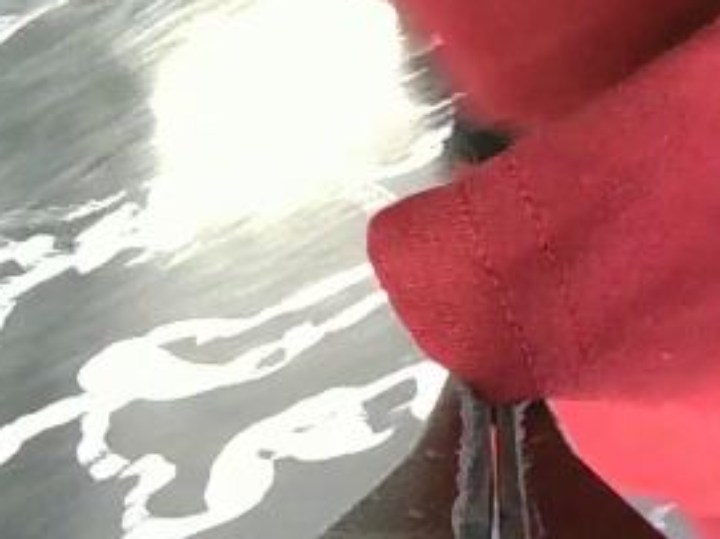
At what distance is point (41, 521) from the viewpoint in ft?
0.862

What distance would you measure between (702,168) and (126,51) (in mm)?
101

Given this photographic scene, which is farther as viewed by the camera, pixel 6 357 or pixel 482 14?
pixel 6 357

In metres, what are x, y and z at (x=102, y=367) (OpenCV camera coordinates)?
(-0.053, 0.021, 0.229)

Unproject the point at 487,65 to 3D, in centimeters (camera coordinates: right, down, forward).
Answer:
(2.2, -3.6, 18.0)

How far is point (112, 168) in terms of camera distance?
7.64 inches

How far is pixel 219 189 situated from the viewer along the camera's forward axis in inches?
7.85

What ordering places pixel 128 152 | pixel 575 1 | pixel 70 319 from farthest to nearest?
pixel 70 319 > pixel 128 152 > pixel 575 1

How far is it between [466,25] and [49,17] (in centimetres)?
6.7

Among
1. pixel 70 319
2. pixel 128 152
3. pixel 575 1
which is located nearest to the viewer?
pixel 575 1

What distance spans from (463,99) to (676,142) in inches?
1.57

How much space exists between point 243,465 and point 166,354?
43 millimetres

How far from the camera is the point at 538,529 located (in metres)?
0.086

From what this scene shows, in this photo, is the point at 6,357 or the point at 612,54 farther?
the point at 6,357

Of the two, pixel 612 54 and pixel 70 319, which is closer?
pixel 612 54

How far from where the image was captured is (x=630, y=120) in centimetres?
16.7

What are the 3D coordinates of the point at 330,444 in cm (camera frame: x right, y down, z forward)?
(-0.6, 4.2, 25.4)

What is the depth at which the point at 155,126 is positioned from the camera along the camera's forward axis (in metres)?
0.189

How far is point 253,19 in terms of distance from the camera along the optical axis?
0.577 ft

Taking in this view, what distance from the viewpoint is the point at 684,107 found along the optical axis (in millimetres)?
169

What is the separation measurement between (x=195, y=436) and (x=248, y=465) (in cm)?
1.7

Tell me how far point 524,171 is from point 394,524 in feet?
0.275

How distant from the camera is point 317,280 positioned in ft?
0.712
